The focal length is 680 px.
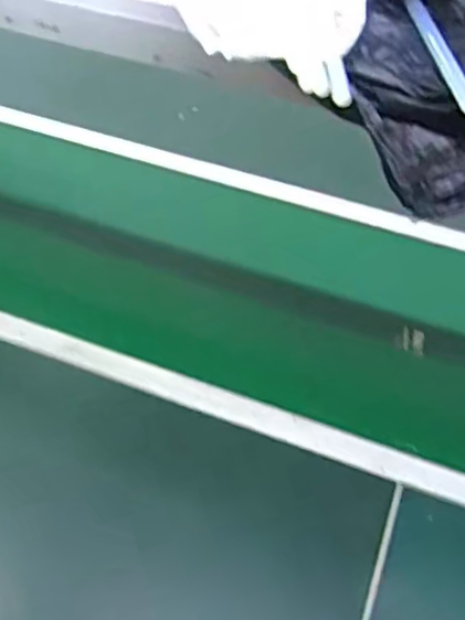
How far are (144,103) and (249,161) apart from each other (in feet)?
0.830

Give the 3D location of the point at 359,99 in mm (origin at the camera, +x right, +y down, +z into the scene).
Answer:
(90, -149, 492)

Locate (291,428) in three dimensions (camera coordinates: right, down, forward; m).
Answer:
(0.074, 0.153, 0.865)

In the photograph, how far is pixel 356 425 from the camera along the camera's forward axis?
119.6 cm

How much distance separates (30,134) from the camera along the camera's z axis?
48.43 inches

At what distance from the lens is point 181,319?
4.197 feet

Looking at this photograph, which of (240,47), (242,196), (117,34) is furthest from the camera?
(242,196)

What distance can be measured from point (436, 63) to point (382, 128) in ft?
0.215

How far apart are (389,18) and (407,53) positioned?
0.052 meters

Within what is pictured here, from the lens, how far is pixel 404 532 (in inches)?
30.58

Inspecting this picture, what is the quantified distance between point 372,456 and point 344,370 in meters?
0.339

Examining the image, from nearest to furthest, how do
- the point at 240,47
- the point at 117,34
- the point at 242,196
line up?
the point at 240,47, the point at 117,34, the point at 242,196

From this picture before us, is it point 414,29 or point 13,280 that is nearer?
point 414,29

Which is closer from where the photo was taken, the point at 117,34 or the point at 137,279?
the point at 117,34

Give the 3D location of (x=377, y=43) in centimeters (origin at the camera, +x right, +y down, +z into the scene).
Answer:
(10.7, -19.8, 51.5)

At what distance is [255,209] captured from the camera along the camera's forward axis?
3.964 feet

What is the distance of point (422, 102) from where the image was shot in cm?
49.1

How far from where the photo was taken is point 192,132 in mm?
1308

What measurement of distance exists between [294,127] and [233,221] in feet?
0.627

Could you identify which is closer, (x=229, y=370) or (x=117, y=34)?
(x=117, y=34)

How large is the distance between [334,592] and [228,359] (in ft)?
2.013

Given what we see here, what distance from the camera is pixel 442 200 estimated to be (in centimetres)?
49.2

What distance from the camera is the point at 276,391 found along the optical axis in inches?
49.96
